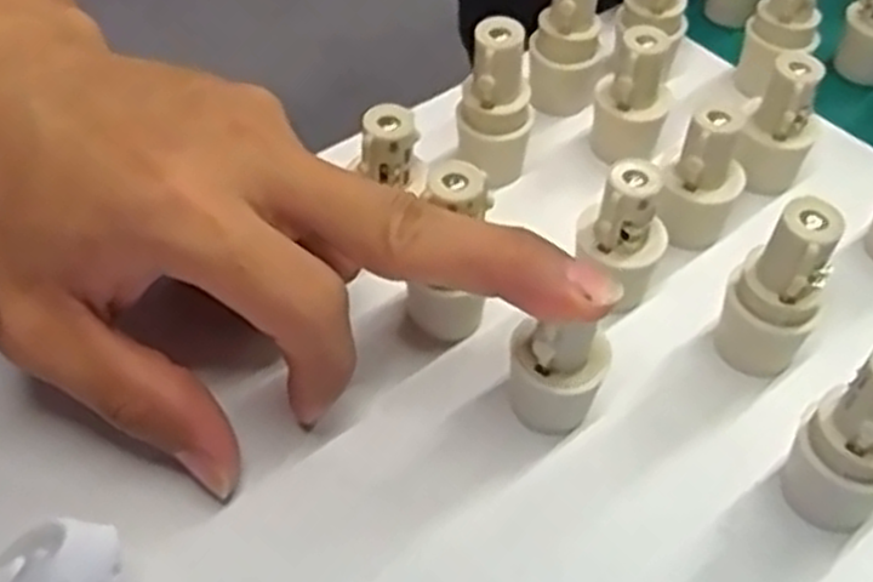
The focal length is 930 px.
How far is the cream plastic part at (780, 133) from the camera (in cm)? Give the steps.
Edge pixels: (816, 57), (751, 191)
Real span: about 4.5 cm
Span in the image = sqrt((816 - 751)^2 + (191 - 57)^2) = 149 px
Depth = focal length * real span / span in the image = 930 * 4.5 / 149 = 28.1 cm
